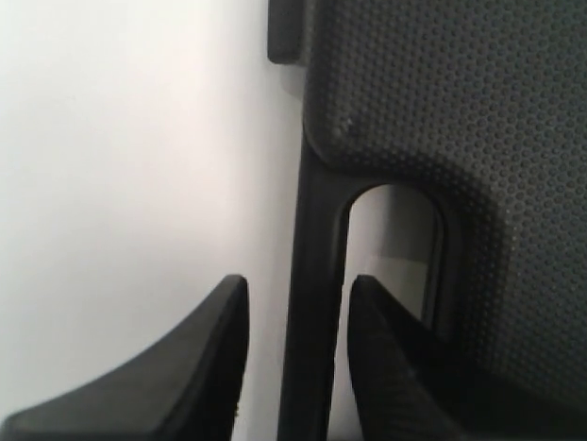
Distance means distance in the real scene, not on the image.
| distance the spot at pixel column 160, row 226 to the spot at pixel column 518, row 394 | 133 millimetres |
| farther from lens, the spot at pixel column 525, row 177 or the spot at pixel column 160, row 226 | the spot at pixel column 160, row 226 |
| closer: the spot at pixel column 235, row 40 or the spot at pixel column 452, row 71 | the spot at pixel column 452, row 71 |
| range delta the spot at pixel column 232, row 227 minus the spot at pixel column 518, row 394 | 101 millimetres |
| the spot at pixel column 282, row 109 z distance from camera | 157 millimetres |
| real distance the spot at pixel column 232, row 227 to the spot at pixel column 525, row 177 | 100 millimetres |
